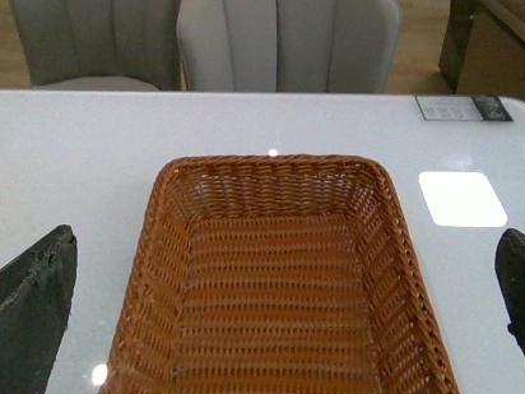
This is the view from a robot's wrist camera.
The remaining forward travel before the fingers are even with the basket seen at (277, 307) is twenty-five centimetres.
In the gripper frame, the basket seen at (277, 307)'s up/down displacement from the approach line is thirty-one centimetres down.
